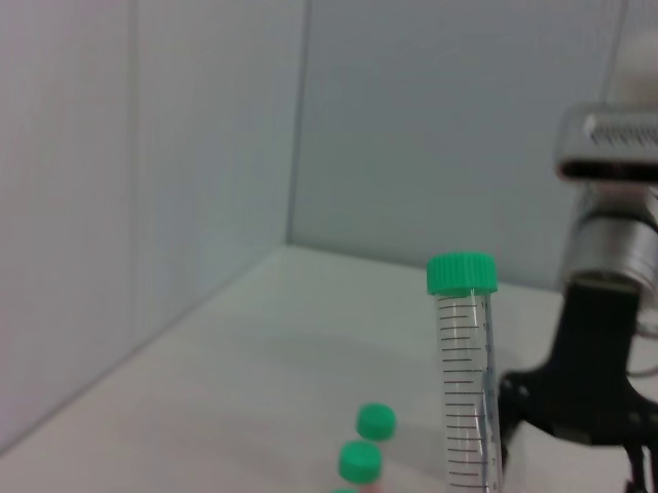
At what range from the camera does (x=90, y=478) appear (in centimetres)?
43.2

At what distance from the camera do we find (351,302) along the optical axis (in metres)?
0.734

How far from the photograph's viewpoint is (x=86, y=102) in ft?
1.441

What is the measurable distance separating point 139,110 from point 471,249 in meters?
0.494

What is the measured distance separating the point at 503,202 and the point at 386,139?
0.561 ft

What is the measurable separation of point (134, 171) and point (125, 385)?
182 millimetres

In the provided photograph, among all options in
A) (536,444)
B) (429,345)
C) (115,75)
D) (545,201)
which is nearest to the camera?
(115,75)

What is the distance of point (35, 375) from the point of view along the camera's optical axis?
0.460 meters

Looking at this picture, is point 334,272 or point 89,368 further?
point 334,272

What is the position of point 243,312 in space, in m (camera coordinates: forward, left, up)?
(0.684, 0.086, -0.070)

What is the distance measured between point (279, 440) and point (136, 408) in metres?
0.120

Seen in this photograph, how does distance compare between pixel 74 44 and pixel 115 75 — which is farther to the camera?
pixel 115 75

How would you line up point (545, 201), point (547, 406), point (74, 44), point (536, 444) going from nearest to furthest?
point (547, 406), point (74, 44), point (536, 444), point (545, 201)

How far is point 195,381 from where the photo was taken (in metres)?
0.552

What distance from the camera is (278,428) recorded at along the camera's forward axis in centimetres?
50.0

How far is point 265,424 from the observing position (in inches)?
19.86

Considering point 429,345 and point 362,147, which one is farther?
point 362,147

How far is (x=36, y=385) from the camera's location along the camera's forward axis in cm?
46.4

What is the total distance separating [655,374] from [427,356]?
0.234 metres

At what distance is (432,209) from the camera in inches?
32.72

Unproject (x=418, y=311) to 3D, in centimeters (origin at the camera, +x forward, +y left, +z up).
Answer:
(73.1, -11.3, -7.3)

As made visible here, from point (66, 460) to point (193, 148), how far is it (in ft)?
0.959

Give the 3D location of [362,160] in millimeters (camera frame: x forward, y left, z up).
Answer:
(835, -54, 119)
